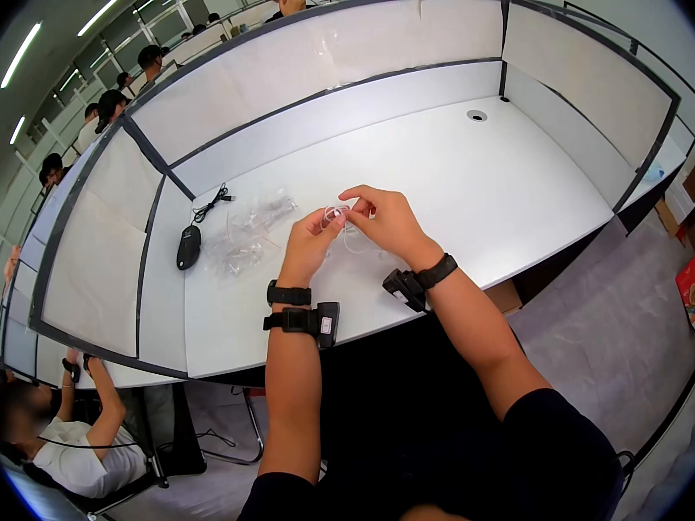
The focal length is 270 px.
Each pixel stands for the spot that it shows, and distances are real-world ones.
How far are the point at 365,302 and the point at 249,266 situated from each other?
0.233 metres

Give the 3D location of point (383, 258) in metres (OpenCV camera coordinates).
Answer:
(0.063, -0.003, 0.459)

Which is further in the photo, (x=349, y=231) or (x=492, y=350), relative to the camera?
(x=349, y=231)

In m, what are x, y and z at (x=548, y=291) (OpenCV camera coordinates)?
(0.999, 0.163, 1.047)

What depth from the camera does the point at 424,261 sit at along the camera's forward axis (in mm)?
367

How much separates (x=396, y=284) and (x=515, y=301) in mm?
952

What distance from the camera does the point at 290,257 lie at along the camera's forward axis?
388 mm

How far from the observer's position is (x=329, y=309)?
390mm

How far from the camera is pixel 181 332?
0.470 m

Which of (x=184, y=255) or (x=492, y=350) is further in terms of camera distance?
(x=184, y=255)

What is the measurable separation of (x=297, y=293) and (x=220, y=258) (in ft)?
0.806

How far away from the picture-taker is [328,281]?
17.87 inches

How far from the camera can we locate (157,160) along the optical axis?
1.699 ft

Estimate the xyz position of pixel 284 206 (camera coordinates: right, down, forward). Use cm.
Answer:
(-13.2, -11.2, 54.1)

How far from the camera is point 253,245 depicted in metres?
0.499

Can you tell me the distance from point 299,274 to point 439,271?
7.68 inches

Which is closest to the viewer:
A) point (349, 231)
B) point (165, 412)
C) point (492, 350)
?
point (492, 350)

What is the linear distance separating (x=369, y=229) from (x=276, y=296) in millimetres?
167

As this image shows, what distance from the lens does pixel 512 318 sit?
3.358ft

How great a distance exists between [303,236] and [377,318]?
17.4 centimetres

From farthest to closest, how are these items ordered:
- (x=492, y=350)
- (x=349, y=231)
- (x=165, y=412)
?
(x=165, y=412) > (x=349, y=231) > (x=492, y=350)

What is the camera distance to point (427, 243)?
0.372 meters
